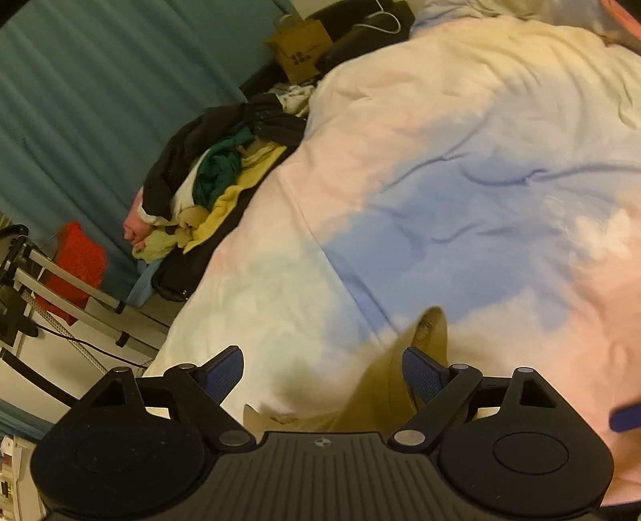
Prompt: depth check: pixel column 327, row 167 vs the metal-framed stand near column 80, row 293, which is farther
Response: metal-framed stand near column 80, row 293

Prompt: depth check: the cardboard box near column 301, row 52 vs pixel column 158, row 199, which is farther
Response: cardboard box near column 301, row 52

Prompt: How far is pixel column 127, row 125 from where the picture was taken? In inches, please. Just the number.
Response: 38

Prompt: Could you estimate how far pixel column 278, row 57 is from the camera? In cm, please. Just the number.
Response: 118

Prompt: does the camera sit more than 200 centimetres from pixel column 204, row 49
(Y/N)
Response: N

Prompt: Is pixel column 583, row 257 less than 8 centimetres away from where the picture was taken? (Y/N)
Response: N

